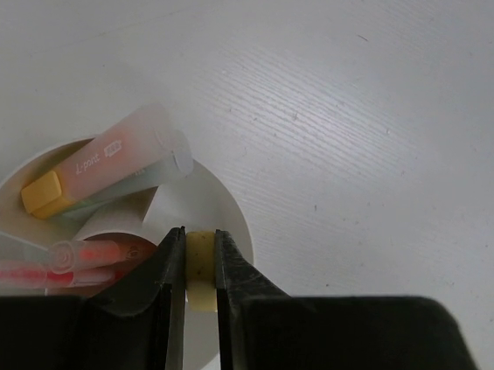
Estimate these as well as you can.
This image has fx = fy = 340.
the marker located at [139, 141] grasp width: 2 cm.
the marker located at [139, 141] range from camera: 14 cm.
